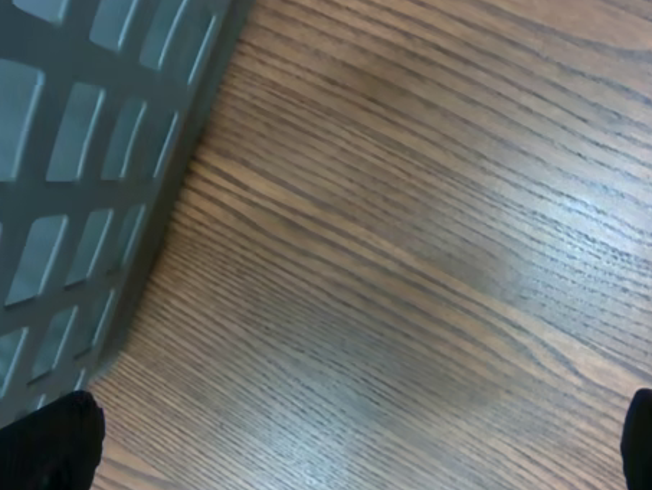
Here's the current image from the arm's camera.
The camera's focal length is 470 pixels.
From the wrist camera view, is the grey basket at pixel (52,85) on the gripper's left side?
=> yes
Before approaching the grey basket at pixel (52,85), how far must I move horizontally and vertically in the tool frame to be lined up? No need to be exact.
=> The gripper should go 3 in left and 2 in up.
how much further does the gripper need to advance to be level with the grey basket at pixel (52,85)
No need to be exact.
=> Something like 2 in.
